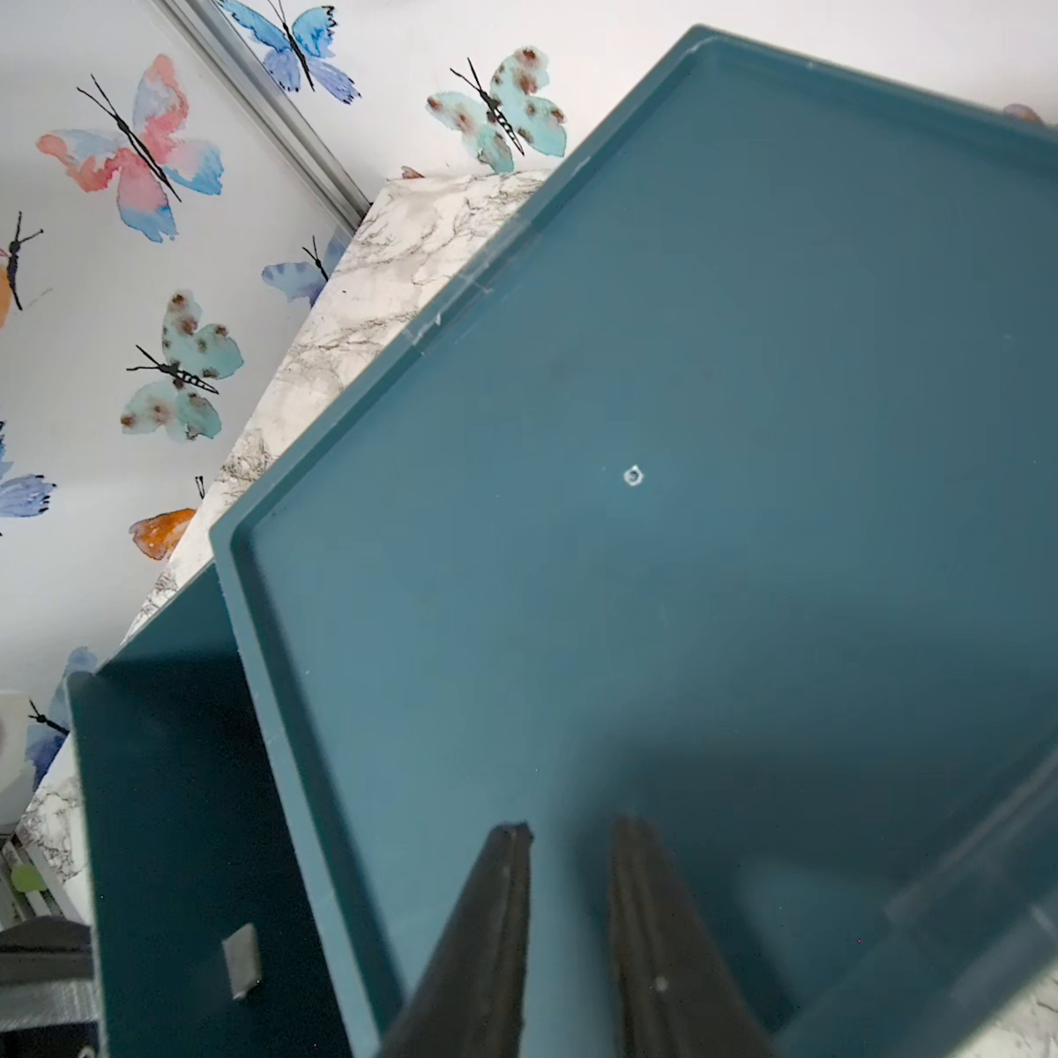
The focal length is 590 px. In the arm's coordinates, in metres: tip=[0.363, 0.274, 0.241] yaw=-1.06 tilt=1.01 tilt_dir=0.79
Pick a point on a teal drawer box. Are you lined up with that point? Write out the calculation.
Teal drawer box: pixel (803, 412)
Where the gripper would land if lowered vertically: (580, 864)
Offset right in the picture ≈ 0.050 m
Offset up in the picture ≈ 0.075 m
Picture right, in the arm's axes = (cos(yaw), sin(yaw)) = (cos(-1.06), sin(-1.06)) = (0.489, -0.872)
Picture up, in the arm's axes = (-sin(yaw), cos(yaw)) = (0.872, 0.489)
Move = offset right × picture right + offset up × picture up = 0.050 × (0.489, -0.872) + 0.075 × (0.872, 0.489) = (0.090, -0.007) m
New position = tip + move = (0.363, 0.274) + (0.090, -0.007) = (0.453, 0.267) m
Length of the move = √(0.090² + (-0.007)²) = 0.090 m
Lined up (within 0.02 m)? 0.090 ≥ 0.02, so no
